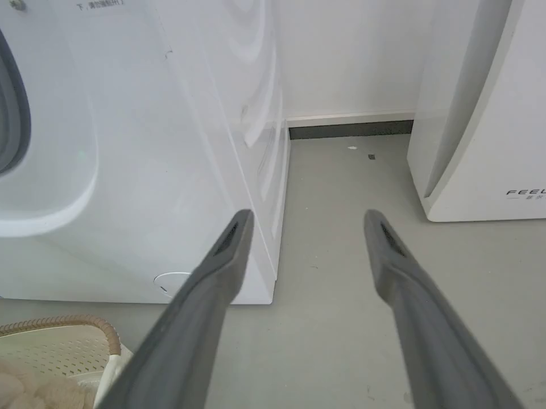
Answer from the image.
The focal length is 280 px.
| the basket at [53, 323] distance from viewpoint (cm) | 37.0 |
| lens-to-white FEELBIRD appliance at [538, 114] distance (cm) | 32.5 |
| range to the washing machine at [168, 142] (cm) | 23.7 |
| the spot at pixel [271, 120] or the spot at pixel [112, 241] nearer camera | spot at pixel [112, 241] |
